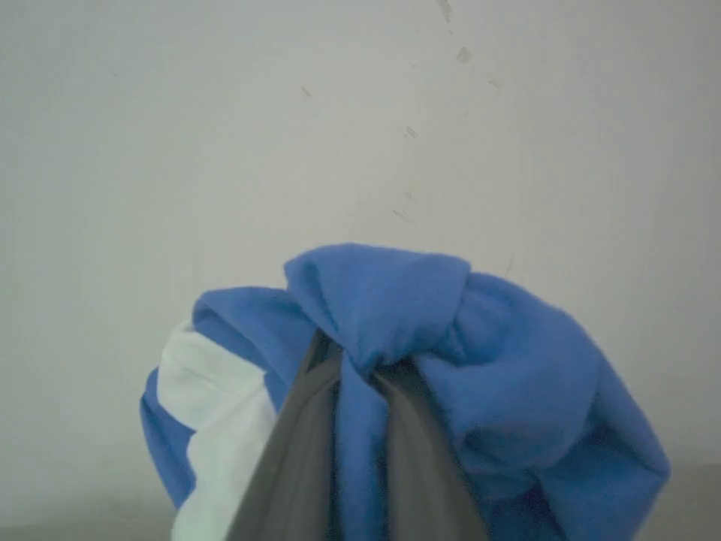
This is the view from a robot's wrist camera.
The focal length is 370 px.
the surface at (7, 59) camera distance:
37.4 centimetres
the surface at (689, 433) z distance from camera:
54.1 centimetres
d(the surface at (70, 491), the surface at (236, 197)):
47.3 centimetres
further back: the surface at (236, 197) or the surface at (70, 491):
the surface at (70, 491)
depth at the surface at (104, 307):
44.5 centimetres
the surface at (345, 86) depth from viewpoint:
39.5 centimetres
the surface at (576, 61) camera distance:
39.9 centimetres
